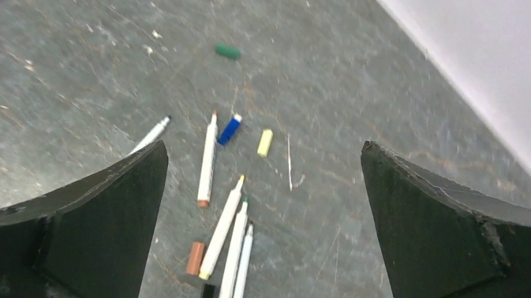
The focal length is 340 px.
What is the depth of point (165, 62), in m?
0.42
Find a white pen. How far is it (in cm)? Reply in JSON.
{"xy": [210, 138], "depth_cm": 39.2}
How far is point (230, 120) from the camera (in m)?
0.41
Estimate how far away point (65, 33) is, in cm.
39.6
